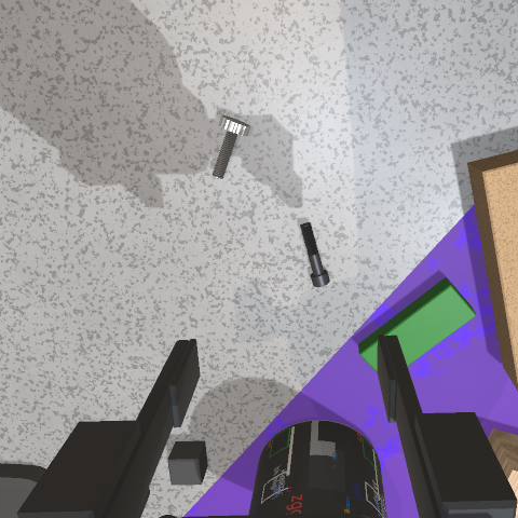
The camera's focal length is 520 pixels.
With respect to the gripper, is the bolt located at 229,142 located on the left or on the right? left
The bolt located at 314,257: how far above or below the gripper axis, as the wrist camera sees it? 0.001 meters up
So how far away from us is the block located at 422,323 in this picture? about 0.274 meters
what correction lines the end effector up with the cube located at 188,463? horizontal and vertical 0.063 meters to the left, 0.119 meters down
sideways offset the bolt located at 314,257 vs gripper 0.009 meters to the right
